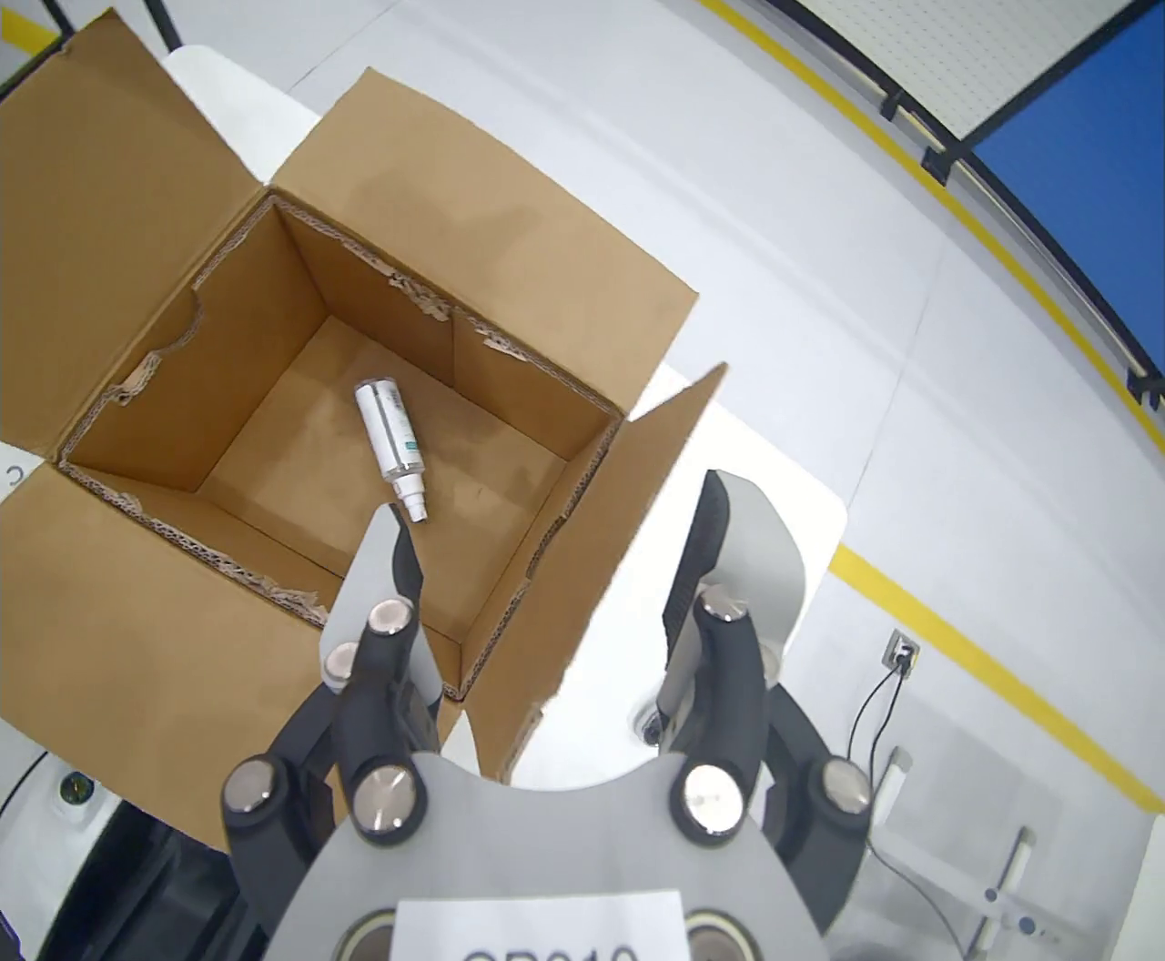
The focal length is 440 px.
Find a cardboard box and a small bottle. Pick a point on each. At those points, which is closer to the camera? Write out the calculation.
Cardboard box: pixel (196, 321), depth ≈ 29.6 cm
Small bottle: pixel (378, 399), depth ≈ 40.0 cm
Comparison: 29.6 < 40.0
Closer: cardboard box
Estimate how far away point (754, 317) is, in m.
1.379
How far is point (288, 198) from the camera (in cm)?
29.6
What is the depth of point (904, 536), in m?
1.396
